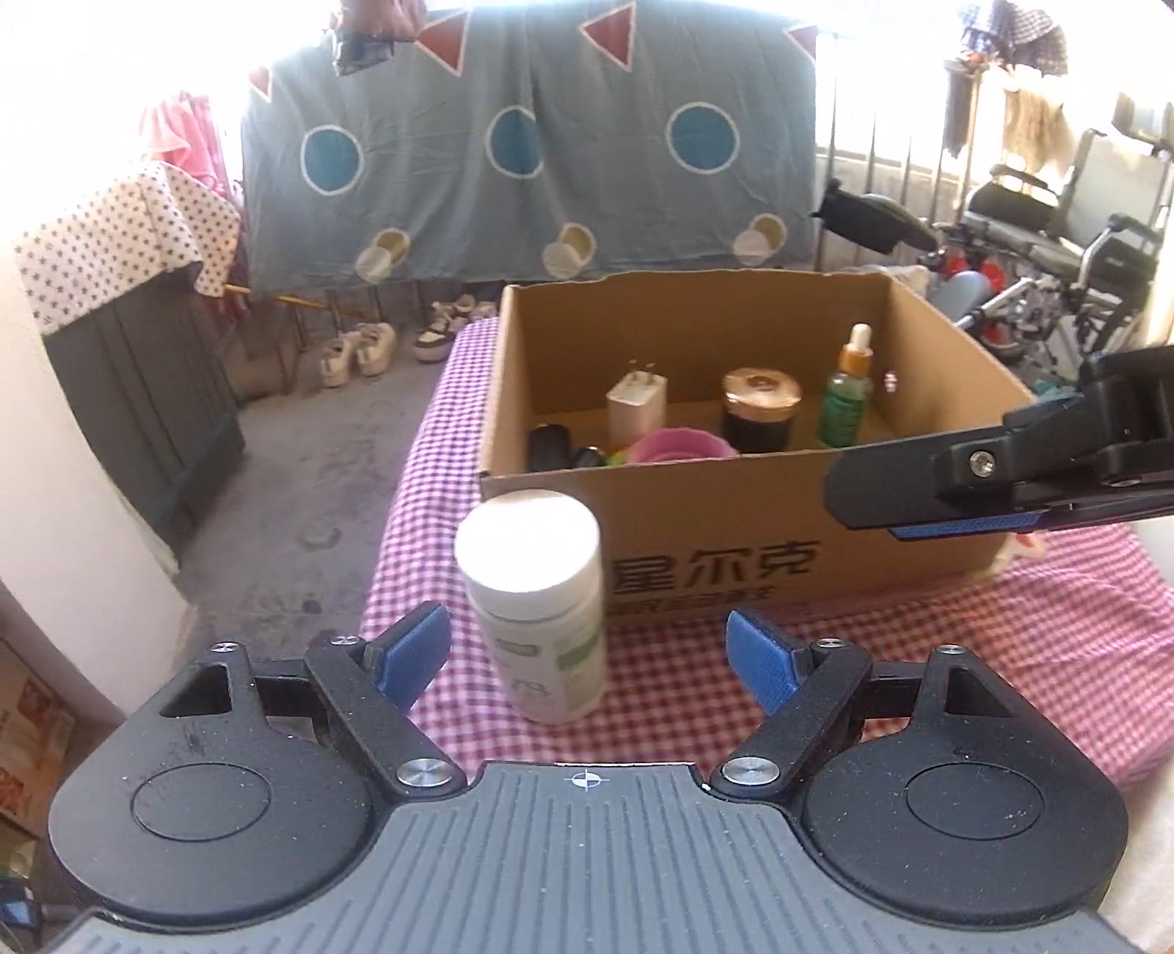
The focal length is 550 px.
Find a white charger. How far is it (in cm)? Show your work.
Pixel: (635, 408)
Endpoints: (636, 368), (636, 441)
Span in pixels = 441 - 368 = 73 px
Real span ≈ 5.2 cm
Distance = focal length * real span / span in pixels = 550 * 5.2 / 73 = 39.2 cm
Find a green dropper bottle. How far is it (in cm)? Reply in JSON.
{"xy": [848, 397], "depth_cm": 35.0}
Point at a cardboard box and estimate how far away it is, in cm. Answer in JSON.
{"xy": [734, 529], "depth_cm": 23.2}
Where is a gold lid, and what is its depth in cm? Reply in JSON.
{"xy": [760, 412], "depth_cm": 36.0}
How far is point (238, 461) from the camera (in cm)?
115.2
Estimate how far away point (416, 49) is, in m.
1.060
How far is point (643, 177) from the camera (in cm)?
134.2
